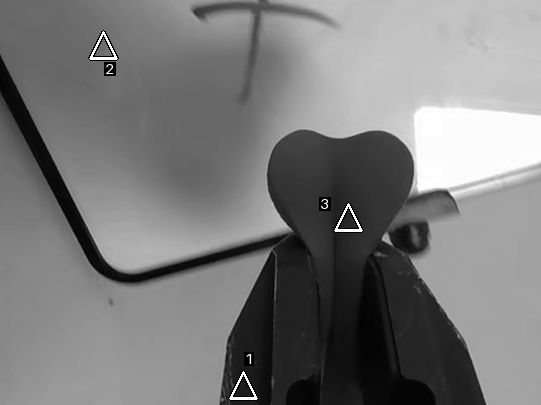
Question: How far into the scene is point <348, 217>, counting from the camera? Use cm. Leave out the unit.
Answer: 10.7

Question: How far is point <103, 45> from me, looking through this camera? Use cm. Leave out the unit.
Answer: 15.0

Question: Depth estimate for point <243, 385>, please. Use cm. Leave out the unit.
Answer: 7.7

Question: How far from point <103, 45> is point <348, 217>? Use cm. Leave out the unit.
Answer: 9.3

